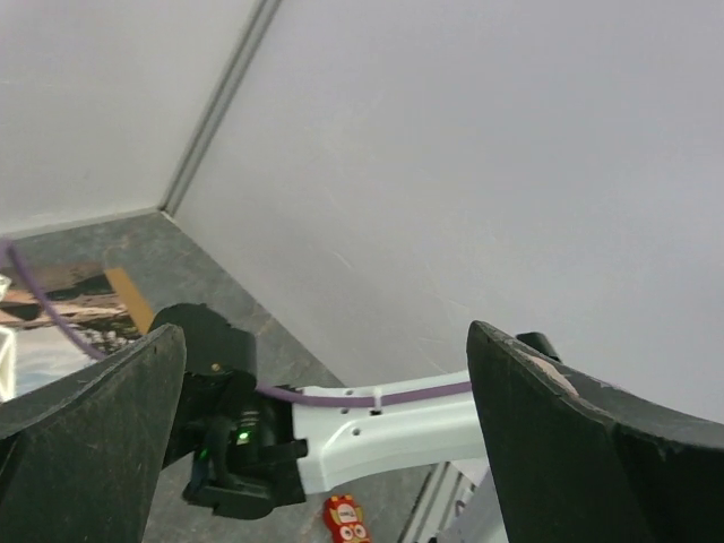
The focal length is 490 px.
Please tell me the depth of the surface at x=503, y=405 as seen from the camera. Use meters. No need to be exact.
about 0.12 m

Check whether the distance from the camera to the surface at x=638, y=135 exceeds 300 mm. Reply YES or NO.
YES

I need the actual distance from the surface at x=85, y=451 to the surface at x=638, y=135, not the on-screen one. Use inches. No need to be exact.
about 29 in

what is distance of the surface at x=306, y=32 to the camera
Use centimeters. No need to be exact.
about 79 cm

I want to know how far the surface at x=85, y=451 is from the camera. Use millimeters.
about 85 mm

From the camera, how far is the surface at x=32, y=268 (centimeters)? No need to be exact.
about 66 cm

